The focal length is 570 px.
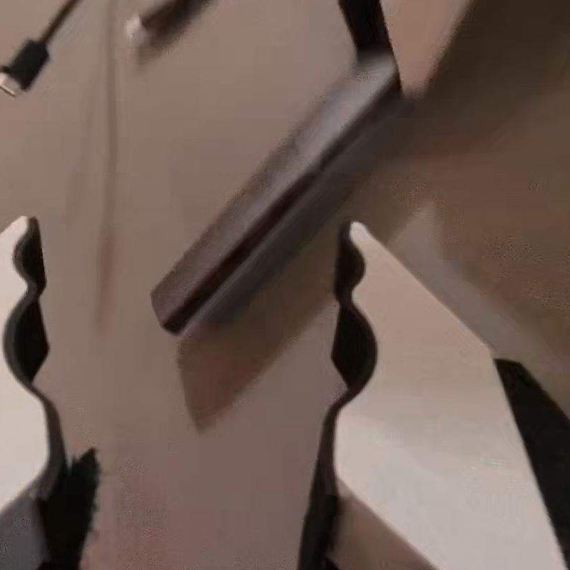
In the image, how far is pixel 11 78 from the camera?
0.653 feet

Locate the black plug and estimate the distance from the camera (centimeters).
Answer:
(24,65), 20.3 centimeters

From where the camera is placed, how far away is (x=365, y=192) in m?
0.18

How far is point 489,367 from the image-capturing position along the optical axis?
95 millimetres

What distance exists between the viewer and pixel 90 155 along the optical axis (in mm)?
255

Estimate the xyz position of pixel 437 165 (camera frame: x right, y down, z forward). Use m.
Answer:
(0.041, -0.034, 0.172)

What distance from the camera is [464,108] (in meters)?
0.17

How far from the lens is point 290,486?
0.17m

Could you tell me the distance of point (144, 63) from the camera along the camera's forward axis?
0.25 m

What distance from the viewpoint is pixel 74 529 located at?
0.21 m

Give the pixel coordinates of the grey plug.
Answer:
[158,25]

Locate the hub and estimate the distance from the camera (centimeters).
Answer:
(277, 210), 17.3 centimeters
